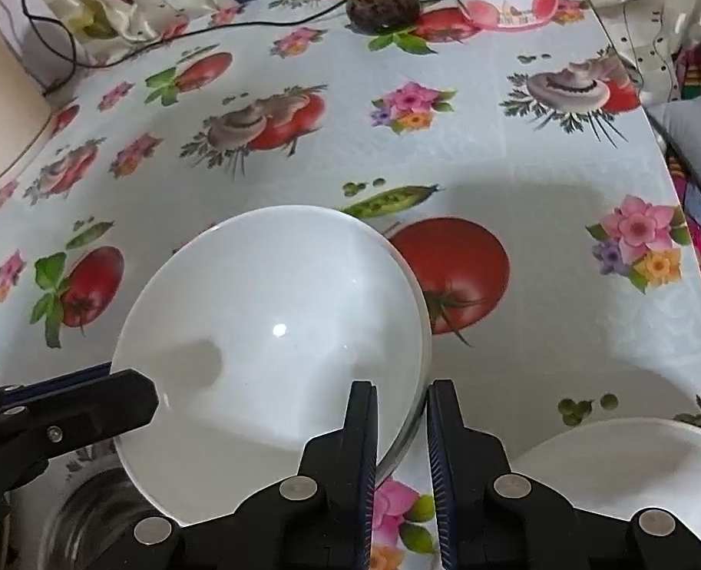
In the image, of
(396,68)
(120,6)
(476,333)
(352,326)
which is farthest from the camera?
(120,6)

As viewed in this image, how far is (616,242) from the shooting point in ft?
0.664

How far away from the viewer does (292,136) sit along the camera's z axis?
0.319 meters

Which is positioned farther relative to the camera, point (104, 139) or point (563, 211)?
point (104, 139)

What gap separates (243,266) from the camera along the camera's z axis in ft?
0.561

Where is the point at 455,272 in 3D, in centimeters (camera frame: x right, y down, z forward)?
(5.0, -0.6, 22.2)

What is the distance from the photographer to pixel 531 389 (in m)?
0.182

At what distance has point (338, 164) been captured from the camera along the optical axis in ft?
0.944

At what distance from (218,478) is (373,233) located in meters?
0.095

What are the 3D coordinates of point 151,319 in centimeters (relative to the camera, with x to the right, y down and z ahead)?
(-7.3, 1.3, 16.3)

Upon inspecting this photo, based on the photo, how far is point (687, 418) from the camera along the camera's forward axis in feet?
0.490

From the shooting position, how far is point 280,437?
16.5 centimetres

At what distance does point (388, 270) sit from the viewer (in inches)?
5.67

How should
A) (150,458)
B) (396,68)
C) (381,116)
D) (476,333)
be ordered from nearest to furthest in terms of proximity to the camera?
(150,458), (476,333), (381,116), (396,68)

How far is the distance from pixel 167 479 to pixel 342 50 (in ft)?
1.161

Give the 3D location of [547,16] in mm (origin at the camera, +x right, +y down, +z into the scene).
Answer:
(155, -217, 312)

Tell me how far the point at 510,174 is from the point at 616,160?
0.062 metres

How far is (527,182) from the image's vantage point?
23.7 cm

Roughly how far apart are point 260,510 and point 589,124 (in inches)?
10.69

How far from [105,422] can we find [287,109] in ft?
0.904

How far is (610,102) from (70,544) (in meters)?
0.413

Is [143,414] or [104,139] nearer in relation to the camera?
[143,414]

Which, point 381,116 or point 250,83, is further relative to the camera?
point 250,83
